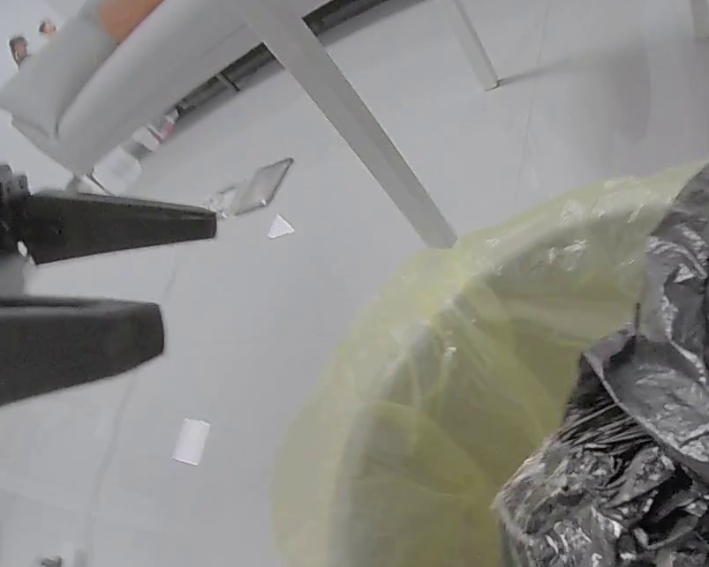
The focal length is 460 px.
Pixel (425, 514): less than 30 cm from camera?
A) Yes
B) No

A

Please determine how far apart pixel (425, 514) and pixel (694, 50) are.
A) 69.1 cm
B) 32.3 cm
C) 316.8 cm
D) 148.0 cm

A

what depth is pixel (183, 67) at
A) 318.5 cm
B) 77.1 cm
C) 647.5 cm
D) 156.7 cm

D

